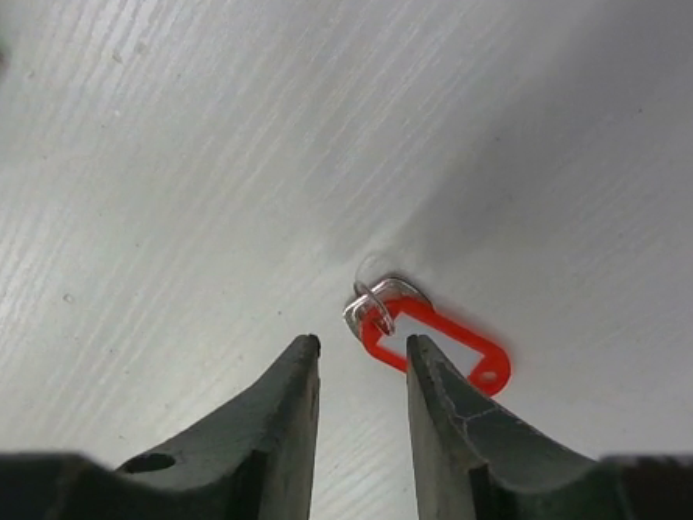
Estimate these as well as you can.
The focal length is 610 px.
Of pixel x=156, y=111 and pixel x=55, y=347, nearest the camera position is pixel x=156, y=111.
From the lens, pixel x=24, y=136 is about 159 millimeters away.
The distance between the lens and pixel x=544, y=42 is 134 millimeters.
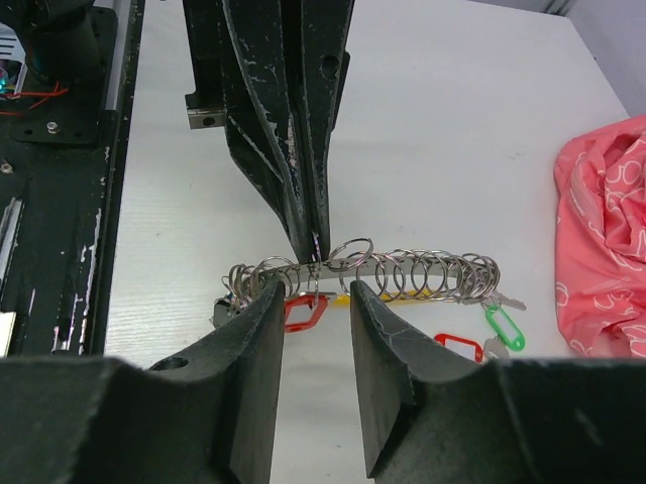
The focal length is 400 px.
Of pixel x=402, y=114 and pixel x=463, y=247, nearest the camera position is pixel x=463, y=247.
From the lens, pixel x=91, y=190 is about 345 millimeters away.
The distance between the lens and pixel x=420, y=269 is 172 millimeters.
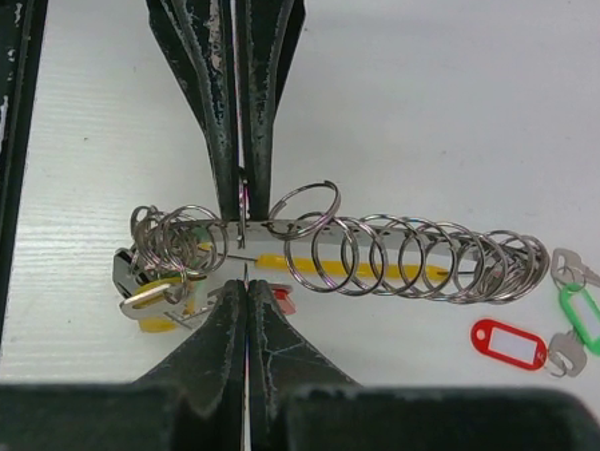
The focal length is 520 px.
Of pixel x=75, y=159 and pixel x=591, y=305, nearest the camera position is pixel x=75, y=159.
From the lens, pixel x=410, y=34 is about 386 millimeters away.
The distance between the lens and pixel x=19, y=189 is 286 millimeters.
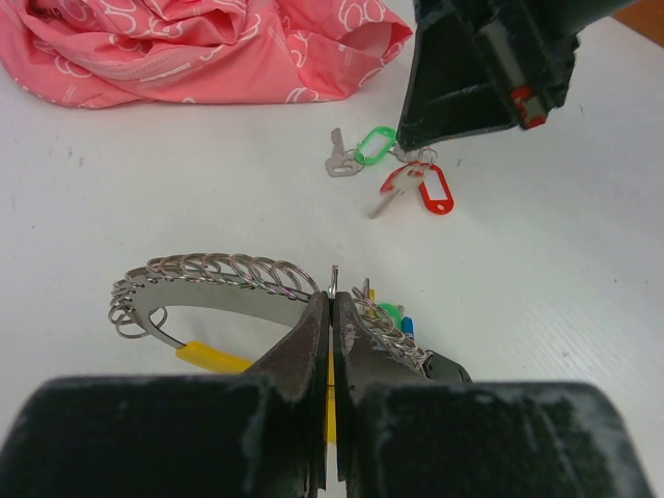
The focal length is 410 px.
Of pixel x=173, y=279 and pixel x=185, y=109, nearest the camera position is pixel x=173, y=279.
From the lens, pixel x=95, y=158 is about 313 millimeters away.
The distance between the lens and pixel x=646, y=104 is 359 millimeters.
